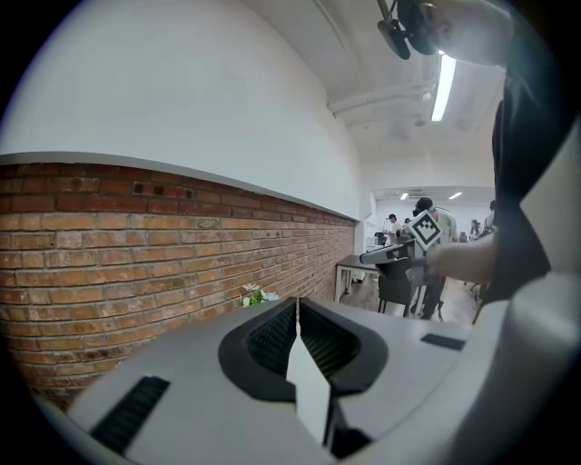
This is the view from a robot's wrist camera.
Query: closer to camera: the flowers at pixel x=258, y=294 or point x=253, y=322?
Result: point x=253, y=322
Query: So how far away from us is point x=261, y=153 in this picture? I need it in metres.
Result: 0.589 metres
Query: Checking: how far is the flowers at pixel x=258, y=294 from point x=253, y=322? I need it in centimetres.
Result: 64.8 centimetres
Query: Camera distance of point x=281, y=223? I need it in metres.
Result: 0.941 metres
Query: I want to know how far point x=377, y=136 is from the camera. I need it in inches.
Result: 91.4 inches
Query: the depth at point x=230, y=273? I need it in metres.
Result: 0.628 metres
